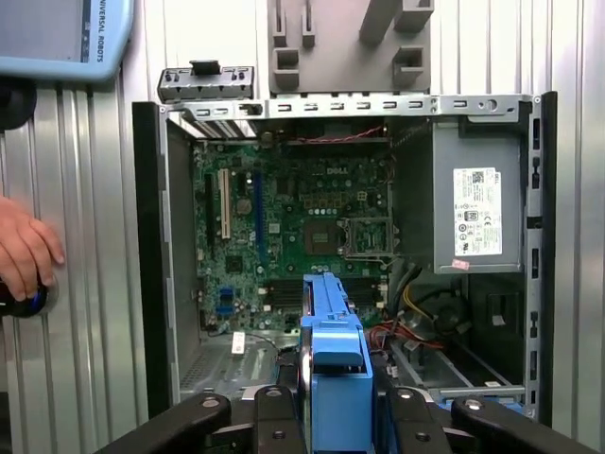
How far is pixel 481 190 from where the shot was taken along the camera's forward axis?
0.329 metres

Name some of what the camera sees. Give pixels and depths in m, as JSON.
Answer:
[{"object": "green motherboard", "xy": [285, 228], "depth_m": 0.469}, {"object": "blue carrier", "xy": [331, 363], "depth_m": 0.128}]

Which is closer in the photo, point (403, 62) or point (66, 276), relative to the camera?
point (403, 62)

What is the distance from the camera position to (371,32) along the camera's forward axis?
1.463 ft

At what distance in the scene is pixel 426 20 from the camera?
44.8cm

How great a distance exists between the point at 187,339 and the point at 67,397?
0.228 metres

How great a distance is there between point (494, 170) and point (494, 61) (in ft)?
0.773

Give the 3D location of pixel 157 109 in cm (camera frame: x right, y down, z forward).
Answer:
(-12.2, -10.3, 31.3)

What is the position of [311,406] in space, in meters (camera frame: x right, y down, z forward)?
(0.003, 0.059, 0.126)

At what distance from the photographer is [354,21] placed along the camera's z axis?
467 millimetres

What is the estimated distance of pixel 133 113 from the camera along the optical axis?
1.016ft

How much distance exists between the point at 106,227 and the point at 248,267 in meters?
0.197

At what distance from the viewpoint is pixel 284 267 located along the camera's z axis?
472 millimetres

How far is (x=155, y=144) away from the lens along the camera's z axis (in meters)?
0.313

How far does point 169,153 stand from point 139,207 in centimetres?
5.4

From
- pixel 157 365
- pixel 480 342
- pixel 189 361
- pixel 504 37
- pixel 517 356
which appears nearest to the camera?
pixel 157 365

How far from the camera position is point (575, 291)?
1.616 ft

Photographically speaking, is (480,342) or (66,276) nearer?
(480,342)
